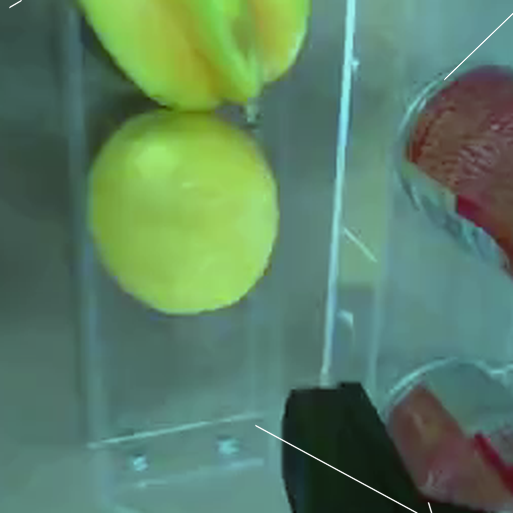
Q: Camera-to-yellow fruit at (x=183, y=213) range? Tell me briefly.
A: Maybe 0.248 m.
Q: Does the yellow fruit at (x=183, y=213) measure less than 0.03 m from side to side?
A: nope
